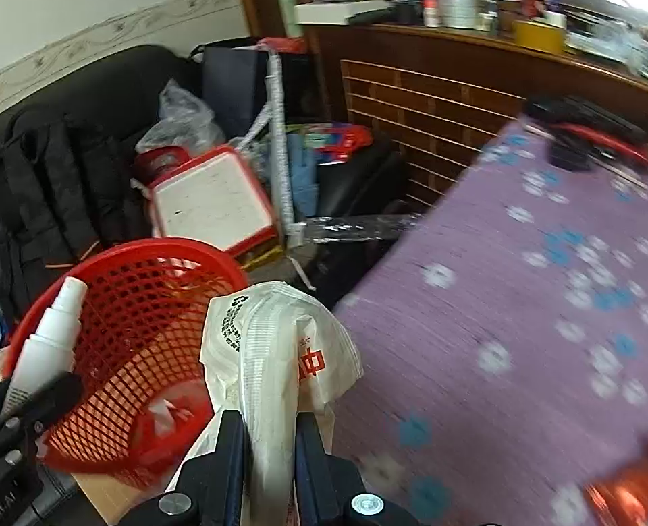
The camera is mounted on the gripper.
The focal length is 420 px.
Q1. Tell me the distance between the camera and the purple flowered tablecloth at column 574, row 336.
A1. 26.9 cm.

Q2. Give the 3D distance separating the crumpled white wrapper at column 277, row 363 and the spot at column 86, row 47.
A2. 138.9 cm.

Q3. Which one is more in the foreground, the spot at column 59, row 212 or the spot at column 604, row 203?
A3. The spot at column 604, row 203.

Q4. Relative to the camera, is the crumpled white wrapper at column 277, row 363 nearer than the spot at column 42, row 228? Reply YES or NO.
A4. YES.

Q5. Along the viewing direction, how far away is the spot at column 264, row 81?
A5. 100.5 cm.

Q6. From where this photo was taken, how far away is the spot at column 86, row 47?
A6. 103.8 cm.

